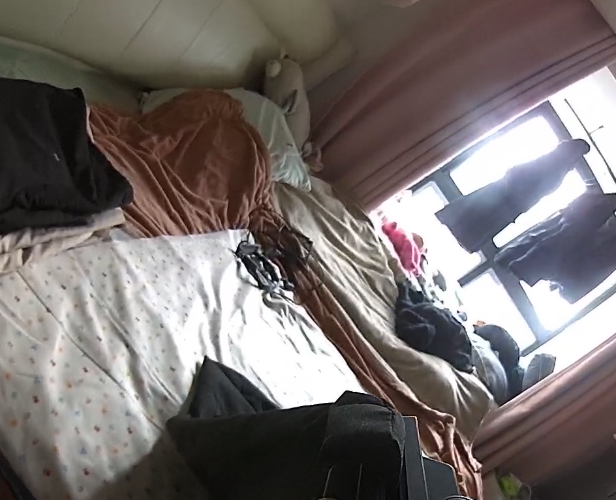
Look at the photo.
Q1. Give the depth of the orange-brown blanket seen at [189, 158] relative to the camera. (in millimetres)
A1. 975 millimetres

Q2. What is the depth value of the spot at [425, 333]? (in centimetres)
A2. 146.2 centimetres

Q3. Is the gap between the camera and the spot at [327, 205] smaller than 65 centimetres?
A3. No

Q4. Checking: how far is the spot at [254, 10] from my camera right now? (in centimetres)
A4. 109.6 centimetres

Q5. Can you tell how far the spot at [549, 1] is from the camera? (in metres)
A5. 1.490 metres

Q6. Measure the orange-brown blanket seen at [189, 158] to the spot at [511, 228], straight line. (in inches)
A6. 89.5 inches

